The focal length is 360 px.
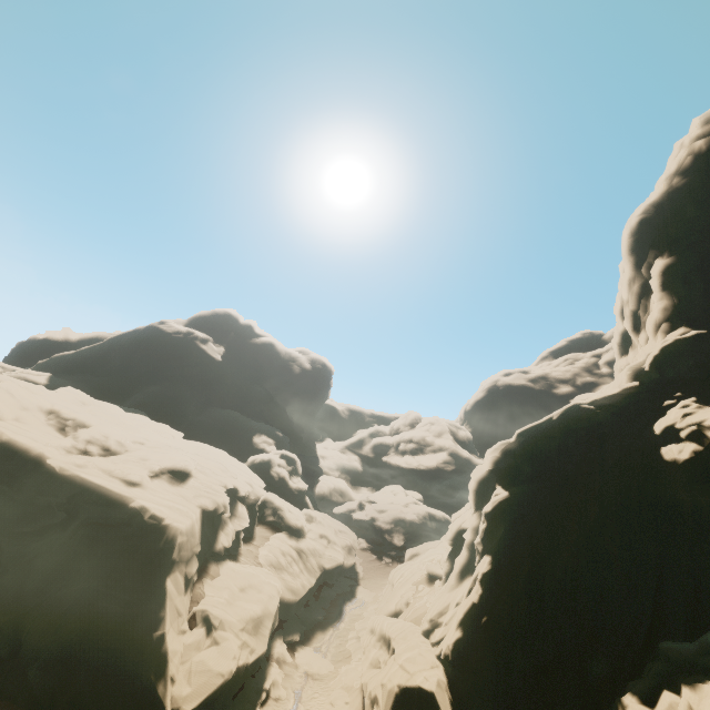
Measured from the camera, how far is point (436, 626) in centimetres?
2005

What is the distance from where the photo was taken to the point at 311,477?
60219mm

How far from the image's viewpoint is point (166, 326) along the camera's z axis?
2468 inches

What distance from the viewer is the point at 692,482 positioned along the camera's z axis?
14711 mm

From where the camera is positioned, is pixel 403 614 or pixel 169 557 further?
pixel 403 614

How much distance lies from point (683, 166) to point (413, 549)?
1571 inches

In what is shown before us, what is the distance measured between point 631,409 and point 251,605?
2561 cm

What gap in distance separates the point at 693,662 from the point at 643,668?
91.3 inches

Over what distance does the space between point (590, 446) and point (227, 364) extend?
59271 millimetres

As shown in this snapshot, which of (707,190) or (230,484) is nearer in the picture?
(707,190)

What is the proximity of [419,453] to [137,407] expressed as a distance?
55.7 m

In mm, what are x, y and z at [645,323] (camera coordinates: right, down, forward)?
(20800, -2267, 25453)

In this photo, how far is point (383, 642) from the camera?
21.8m

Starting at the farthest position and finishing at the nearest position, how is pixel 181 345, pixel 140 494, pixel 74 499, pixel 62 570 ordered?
pixel 181 345 → pixel 140 494 → pixel 74 499 → pixel 62 570

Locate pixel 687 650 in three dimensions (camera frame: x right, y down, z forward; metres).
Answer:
(10.45, 9.30, 11.16)

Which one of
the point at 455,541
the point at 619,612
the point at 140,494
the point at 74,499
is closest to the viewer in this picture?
the point at 619,612

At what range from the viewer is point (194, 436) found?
50969 mm

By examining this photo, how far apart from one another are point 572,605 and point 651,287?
20564 millimetres

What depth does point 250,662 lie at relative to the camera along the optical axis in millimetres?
19531

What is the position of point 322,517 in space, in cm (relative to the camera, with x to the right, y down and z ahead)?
(-379, 1880, 4106)

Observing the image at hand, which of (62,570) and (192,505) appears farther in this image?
(192,505)

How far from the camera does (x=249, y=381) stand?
229ft

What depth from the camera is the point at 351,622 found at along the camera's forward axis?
99.0ft
